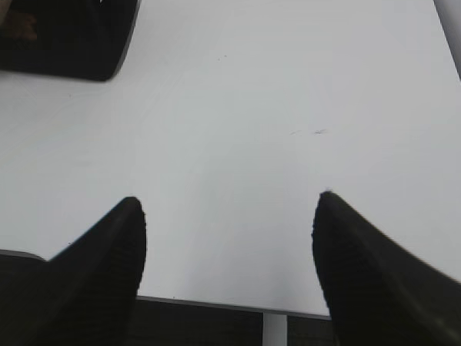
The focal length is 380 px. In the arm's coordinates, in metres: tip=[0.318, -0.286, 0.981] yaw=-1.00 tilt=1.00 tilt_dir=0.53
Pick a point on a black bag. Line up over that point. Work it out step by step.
Black bag: pixel (61, 27)
Spot straight below the gripper: (211, 327)
Offset right in the image ≈ -0.153 m
Offset up in the image ≈ 0.263 m
Image right, in the arm's axes = (cos(yaw), sin(yaw)) = (cos(-1.00), sin(-1.00)) = (0.540, -0.841)
Image up, in the arm's axes = (-sin(yaw), cos(yaw)) = (0.841, 0.540)
Move = offset right · image right + offset up · image up = -0.153 · (0.540, -0.841) + 0.263 · (0.841, 0.540) = (0.139, 0.271) m
Target = tip + move = (0.318, -0.286) + (0.139, 0.271) = (0.457, -0.015) m
Length of the move = √(0.139² + 0.271²) = 0.305 m
Lined up before the move (within 0.02 m)? 0.305 ≥ 0.02, so no
